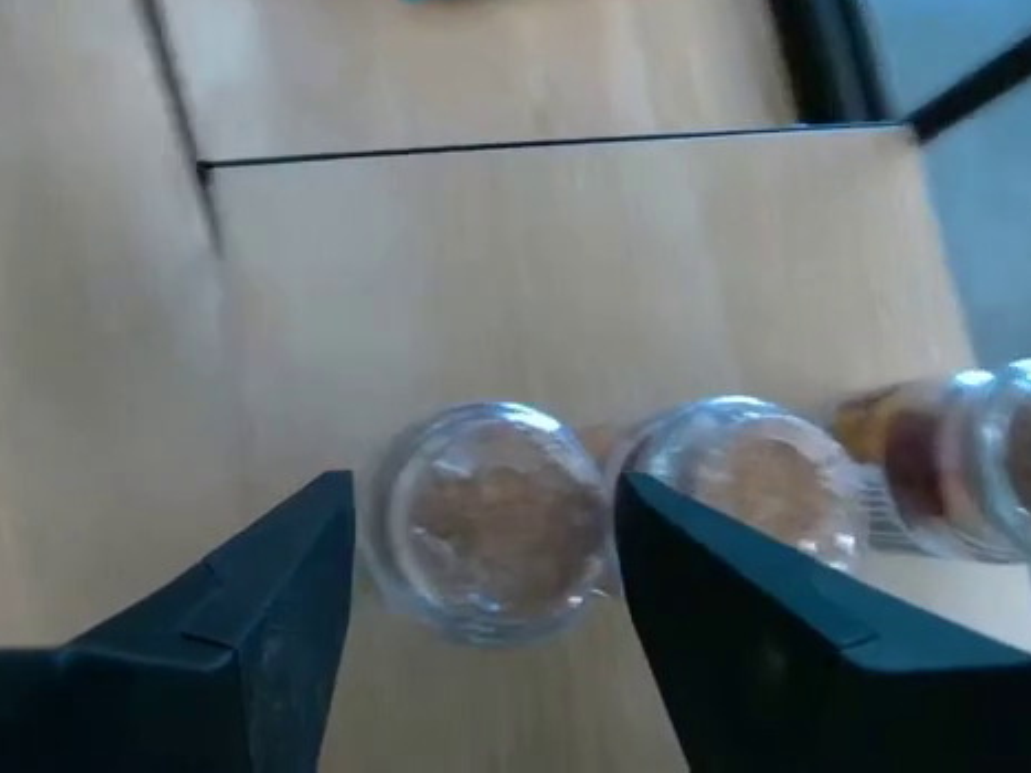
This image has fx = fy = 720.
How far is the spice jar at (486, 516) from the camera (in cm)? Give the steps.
True span ≈ 3.5 cm
Edges: (486, 403), (486, 643)
Apparent span = 643 - 403 = 240 px
Distance from the camera = focal length * true span / apparent span = 720 * 3.5 / 240 = 10.5 cm
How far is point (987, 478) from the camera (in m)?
0.131
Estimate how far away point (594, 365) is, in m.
0.177
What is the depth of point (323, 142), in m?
0.222
